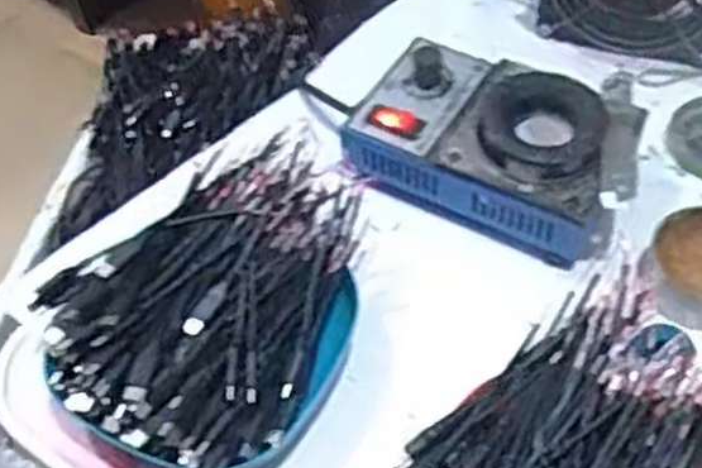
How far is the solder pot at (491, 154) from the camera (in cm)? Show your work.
Edge pixels: (347, 116), (610, 229)
Real span ≈ 16.5 cm
Apparent span = √((610 - 347)² + (229 - 116)²) = 286 px
Focal length ≈ 940 px
Depth = focal length · real span / apparent span = 940 · 16.5 / 286 = 54.2 cm
